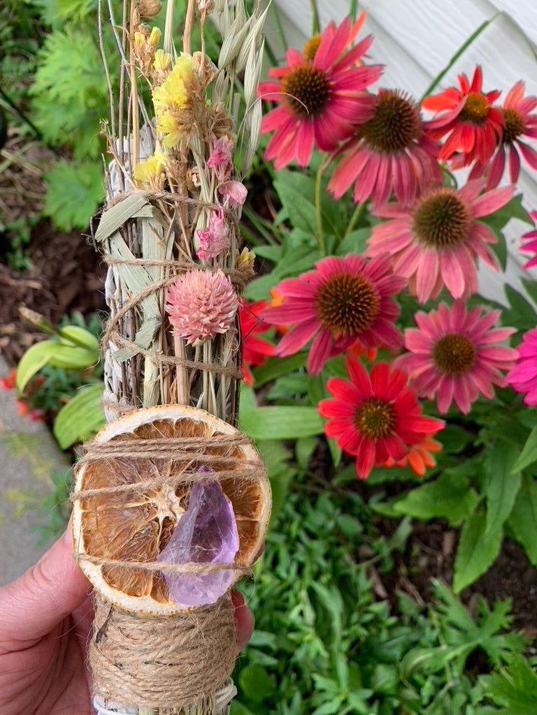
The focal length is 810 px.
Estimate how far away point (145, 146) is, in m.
0.298
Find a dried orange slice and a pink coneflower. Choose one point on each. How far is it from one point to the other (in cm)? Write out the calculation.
Dried orange slice: at (157, 498), depth ≈ 30.0 cm
Pink coneflower: at (319, 95), depth ≈ 38.3 cm
Gap in the image plane ≈ 18.7 cm
Depth gap = 38.3 − 30.0 = 8.3 cm
Distance = √(gap in the image plane² + depth gap²) = √(18.7² + 8.3²) = 20.5 cm
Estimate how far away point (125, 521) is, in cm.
30.5
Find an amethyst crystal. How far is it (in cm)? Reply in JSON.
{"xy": [202, 545], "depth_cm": 29.8}
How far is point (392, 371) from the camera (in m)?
0.402
